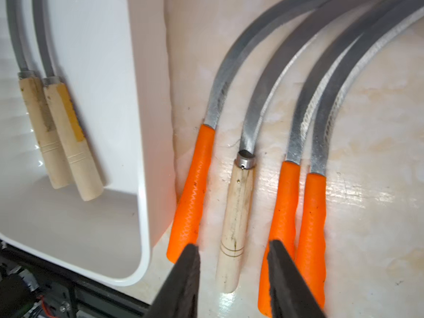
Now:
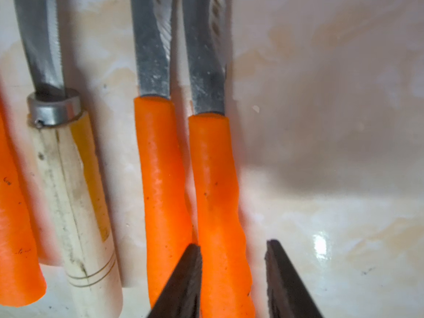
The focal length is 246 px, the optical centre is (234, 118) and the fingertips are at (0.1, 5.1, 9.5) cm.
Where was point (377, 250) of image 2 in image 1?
[404, 267]
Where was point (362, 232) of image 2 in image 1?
[394, 253]
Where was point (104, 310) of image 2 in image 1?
[234, 278]
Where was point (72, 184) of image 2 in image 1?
[246, 197]
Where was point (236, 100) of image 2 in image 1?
[330, 169]
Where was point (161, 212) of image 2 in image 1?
[283, 219]
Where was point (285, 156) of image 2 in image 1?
[351, 201]
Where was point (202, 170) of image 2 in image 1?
[309, 200]
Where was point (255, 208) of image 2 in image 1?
[332, 229]
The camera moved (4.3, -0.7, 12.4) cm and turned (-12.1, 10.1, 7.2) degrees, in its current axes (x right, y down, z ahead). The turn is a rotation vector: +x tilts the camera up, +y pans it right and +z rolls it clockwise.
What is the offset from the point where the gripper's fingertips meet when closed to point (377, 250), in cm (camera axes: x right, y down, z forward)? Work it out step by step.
Match in image 1: (404, 267)
Lens distortion: small, but non-square pixels can throw off triangulation
Depth ≈ 11.6 cm
Right of the camera ≈ 6.8 cm
Down from the camera ≈ 5.8 cm
Offset = (right, down, depth) - fingertips = (6.8, 5.8, 11.6) - (0.1, 5.1, 9.5) = (6.7, 0.7, 2.1) cm
Between the fingers? no
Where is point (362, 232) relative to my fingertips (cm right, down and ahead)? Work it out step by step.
Match in image 1: (394, 253)
Lens distortion: small, but non-square pixels can throw off triangulation
Depth ≈ 11.2 cm
Right of the camera ≈ 5.9 cm
Down from the camera ≈ 4.8 cm
Offset = (right, down, depth) - fingertips = (5.9, 4.8, 11.2) - (0.1, 5.1, 9.5) = (5.8, -0.3, 1.7) cm
Between the fingers? no
